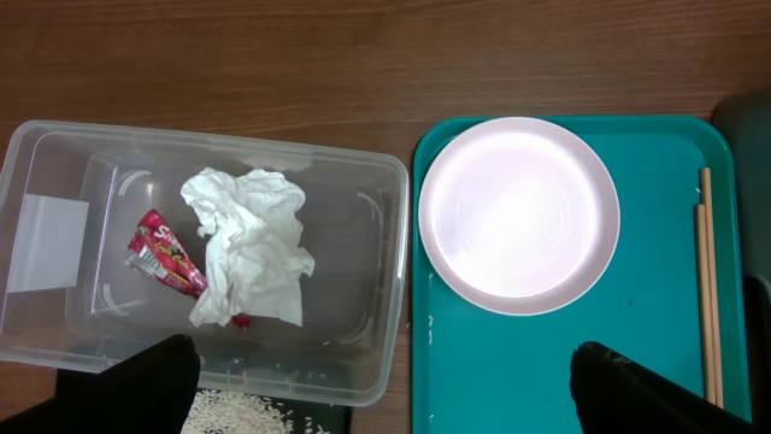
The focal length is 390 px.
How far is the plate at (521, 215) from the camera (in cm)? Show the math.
Physical size ≈ 18.8 cm
Opposite edges: (447, 144), (590, 287)
Apparent size = sqrt((590 - 447)^2 + (287 - 144)^2) = 202 px
Distance = focal length * physical size / apparent size = 390 * 18.8 / 202 = 36.3 cm
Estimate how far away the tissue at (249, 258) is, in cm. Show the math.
Physical size ≈ 12.7 cm
Opposite edges: (243, 176), (254, 315)
Apparent size = sqrt((254 - 243)^2 + (315 - 176)^2) = 139 px
Distance = focal length * physical size / apparent size = 390 * 12.7 / 139 = 35.6 cm
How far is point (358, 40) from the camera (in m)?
0.413
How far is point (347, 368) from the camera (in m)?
0.359
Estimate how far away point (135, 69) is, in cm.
42.0
